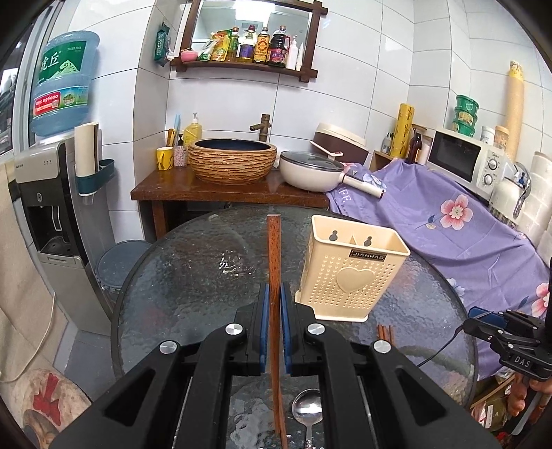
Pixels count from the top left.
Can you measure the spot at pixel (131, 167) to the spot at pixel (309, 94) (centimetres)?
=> 98.1 cm
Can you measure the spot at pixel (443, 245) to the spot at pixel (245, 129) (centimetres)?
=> 110.9 cm
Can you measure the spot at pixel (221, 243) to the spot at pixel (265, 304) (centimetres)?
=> 40.8 cm
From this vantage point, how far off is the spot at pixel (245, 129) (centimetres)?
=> 109.0 cm
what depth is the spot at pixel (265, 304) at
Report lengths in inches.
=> 3.9 in
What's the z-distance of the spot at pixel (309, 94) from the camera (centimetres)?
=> 104.3 cm
